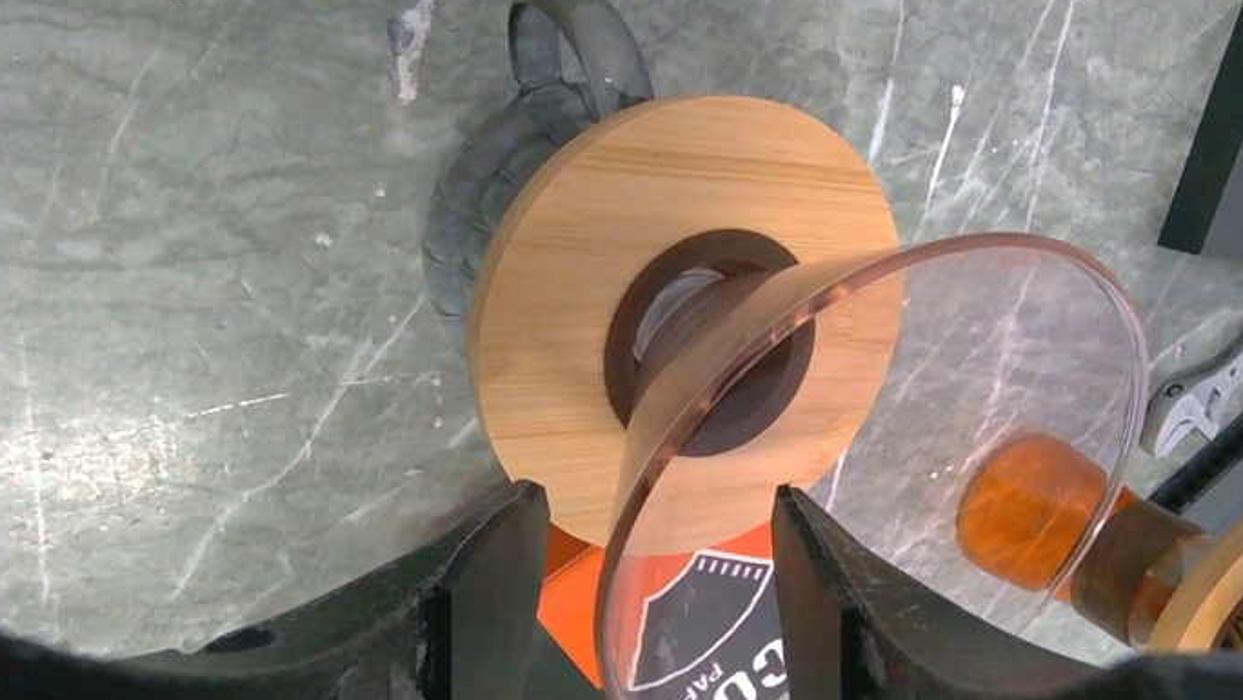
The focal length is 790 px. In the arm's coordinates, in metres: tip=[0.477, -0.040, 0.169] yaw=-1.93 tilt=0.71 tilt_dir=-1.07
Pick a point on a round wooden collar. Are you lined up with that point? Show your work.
Round wooden collar: pixel (695, 164)
Going straight down, the gripper lands at: (570, 416)
Error right in the image ≈ 0.030 m
Error up in the image ≈ 0.056 m
Image right, in the arm's axes = (cos(yaw), sin(yaw)) = (cos(-1.93), sin(-1.93)) = (-0.352, -0.936)
Image up, in the arm's axes = (-sin(yaw), cos(yaw)) = (0.936, -0.352)
Move = error right × image right + error up × image up = 0.030 × (-0.352, -0.936) + 0.056 × (0.936, -0.352) = (0.042, -0.048) m
Target = tip + move = (0.477, -0.040) + (0.042, -0.048) = (0.519, -0.088) m
Length of the move = √(0.042² + (-0.048)²) = 0.064 m
Lined up (within 0.02 m)? 0.064 ≥ 0.02, so no
